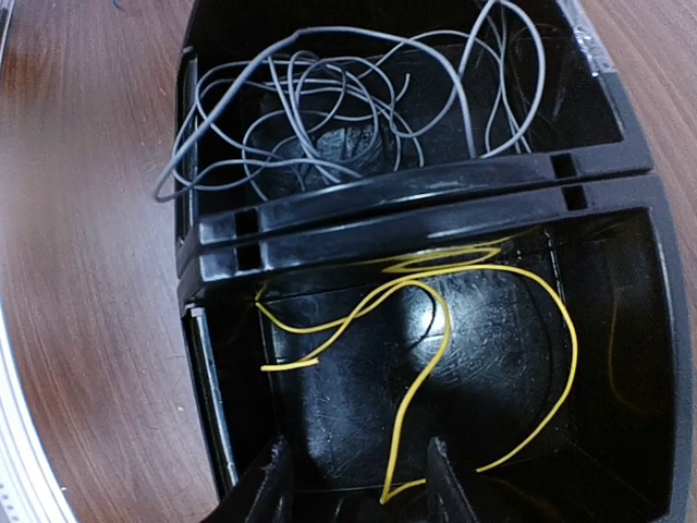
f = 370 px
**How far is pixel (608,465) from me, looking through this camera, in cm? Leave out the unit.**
11.1

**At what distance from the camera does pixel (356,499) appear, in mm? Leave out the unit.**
147

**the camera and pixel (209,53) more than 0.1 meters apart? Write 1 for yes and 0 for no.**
1

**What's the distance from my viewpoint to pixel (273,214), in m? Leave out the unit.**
0.096

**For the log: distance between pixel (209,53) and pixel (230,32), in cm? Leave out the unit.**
1.7

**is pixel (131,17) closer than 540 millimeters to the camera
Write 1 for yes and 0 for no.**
1

